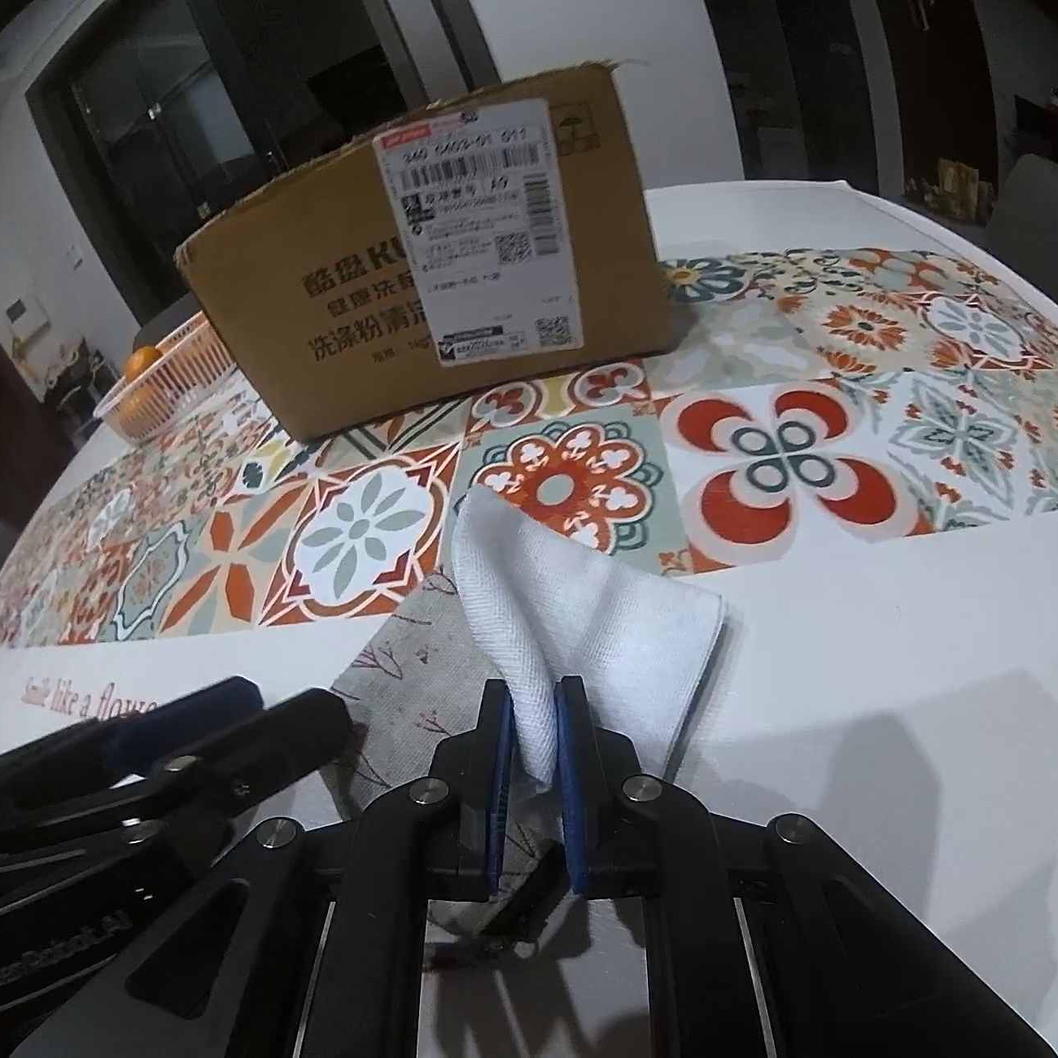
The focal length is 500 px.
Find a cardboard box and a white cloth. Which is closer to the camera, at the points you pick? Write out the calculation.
Cardboard box: at (303, 281), depth ≈ 19.7 cm
White cloth: at (553, 608), depth ≈ 13.1 cm
Comparison: 13.1 < 19.7
Answer: white cloth
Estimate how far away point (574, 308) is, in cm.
21.4
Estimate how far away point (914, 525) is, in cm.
13.6
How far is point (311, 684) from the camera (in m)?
0.169
